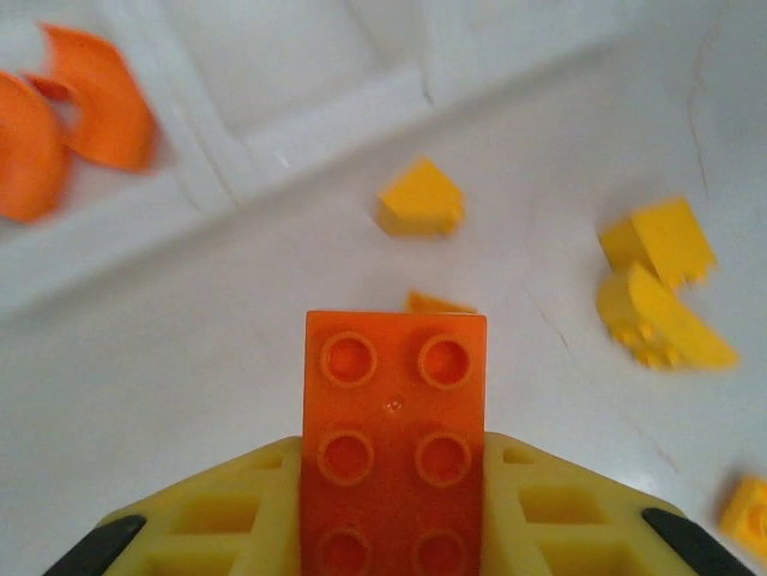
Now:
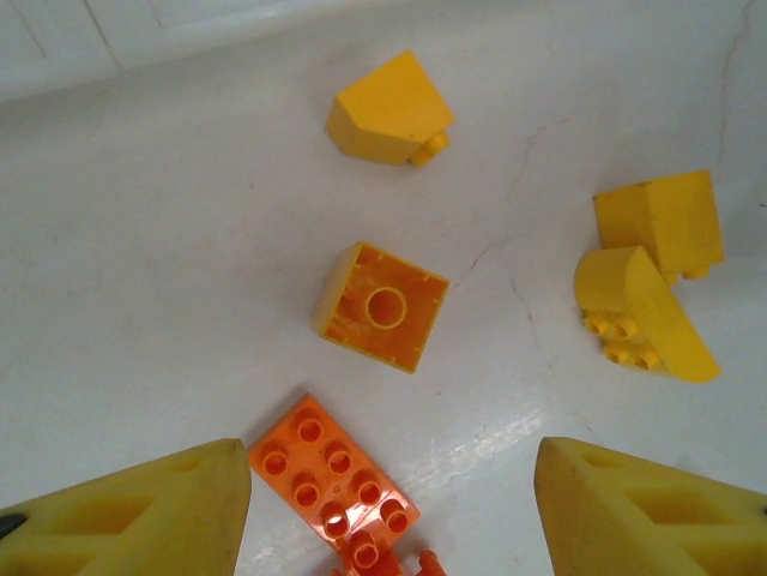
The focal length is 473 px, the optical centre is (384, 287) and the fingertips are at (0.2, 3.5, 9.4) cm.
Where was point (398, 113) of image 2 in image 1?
[423, 201]
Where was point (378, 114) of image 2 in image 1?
[410, 205]
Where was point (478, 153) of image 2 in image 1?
[493, 218]
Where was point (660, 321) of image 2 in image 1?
[671, 322]
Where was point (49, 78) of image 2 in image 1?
[199, 222]
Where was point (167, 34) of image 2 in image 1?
[267, 179]
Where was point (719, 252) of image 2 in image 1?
[712, 258]
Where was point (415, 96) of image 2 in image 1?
[434, 188]
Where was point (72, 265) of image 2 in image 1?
[210, 346]
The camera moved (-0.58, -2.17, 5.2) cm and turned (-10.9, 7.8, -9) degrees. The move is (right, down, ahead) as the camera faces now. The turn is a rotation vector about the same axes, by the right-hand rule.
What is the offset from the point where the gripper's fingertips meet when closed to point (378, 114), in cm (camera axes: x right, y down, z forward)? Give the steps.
Match in image 1: (410, 205)
Lens distortion: small
Without the rotation = (410, 205) rotated by (10.9, -7.8, 9) degrees = (366, 108)
Parallax in x = 366 - 378 = -12 px
Pixels from centre = 366 - 384 = -18 px
Depth = (focal length * move right - pixels from centre * move ahead) / parallax = (473 * (-0.58) - (-18) * 5.2) / (-12) = (-274.34 - (-93.6)) / (-12) = -180.74 / (-12) = 15.1 cm
Right of the camera = (x - centre x) * depth / focal length = (378 - 384) * 15.1 / 473 = -0.2 cm
Down from the camera = (y - centre y) * depth / focal length = (114 - 287) * 15.1 / 473 = -5.5 cm
Offset = (right, down, depth) - fingertips = (-0.2, -5.5, 15.1) - (0.2, 3.5, 9.4) = (-0.4, -9.0, 5.7) cm
Between the fingers? no
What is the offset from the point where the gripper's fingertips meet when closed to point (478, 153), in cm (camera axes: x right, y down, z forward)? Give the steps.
Match in image 1: (493, 218)
Lens distortion: small
Without the rotation = (493, 218) rotated by (10.9, -7.8, 9) degrees = (447, 139)
Parallax in x = 447 - 478 = -31 px
Pixels from centre = 447 - 384 = 63 px
Depth = (focal length * move right - pixels from centre * move ahead) / parallax = (473 * (-0.58) - 63 * 5.2) / (-31) = (-274.34 - 327.6) / (-31) = -601.94 / (-31) = 19.4 cm
Right of the camera = (x - centre x) * depth / focal length = (478 - 384) * 19.4 / 473 = 3.9 cm
Down from the camera = (y - centre y) * depth / focal length = (153 - 287) * 19.4 / 473 = -5.5 cm
Offset = (right, down, depth) - fingertips = (3.9, -5.5, 19.4) - (0.2, 3.5, 9.4) = (3.7, -9.0, 10.0) cm
Between the fingers? no
